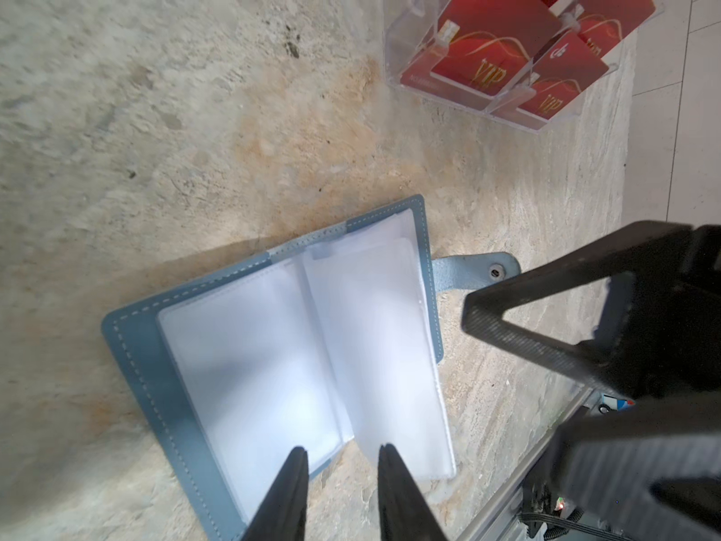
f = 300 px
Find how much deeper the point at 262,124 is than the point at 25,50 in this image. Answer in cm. Roughly 4.4 centimetres
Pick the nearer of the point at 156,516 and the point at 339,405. The point at 156,516
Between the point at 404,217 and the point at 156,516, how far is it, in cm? Roughly 16.5 centimetres
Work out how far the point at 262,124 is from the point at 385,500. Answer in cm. Roughly 12.8 centimetres
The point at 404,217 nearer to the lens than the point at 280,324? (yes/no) No
